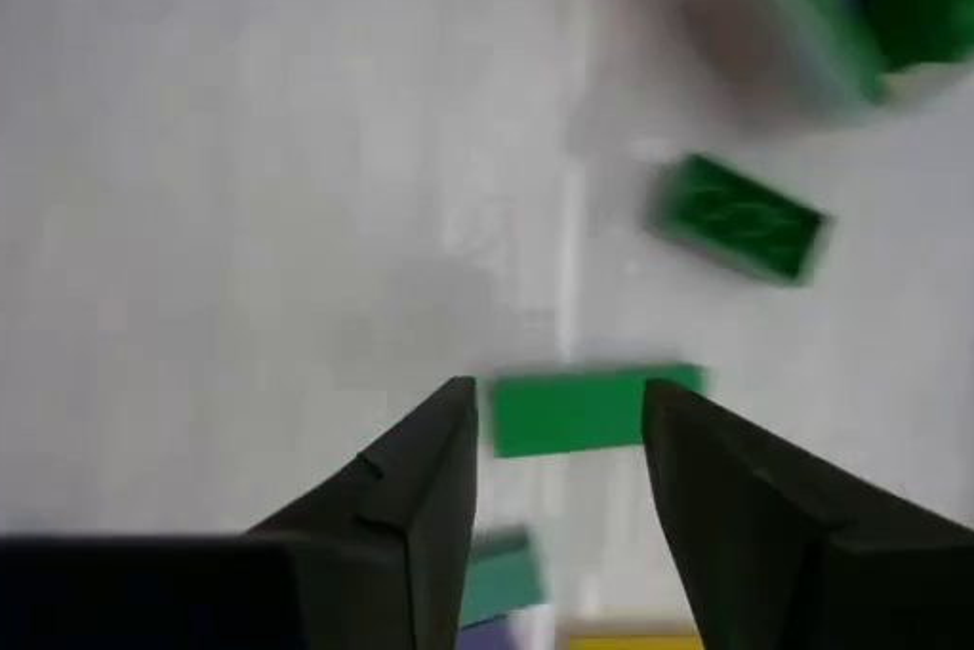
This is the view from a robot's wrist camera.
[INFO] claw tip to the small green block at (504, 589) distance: 17.0 cm
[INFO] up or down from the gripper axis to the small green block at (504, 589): down
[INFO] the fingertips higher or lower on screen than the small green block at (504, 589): higher
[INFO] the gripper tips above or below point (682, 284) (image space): below
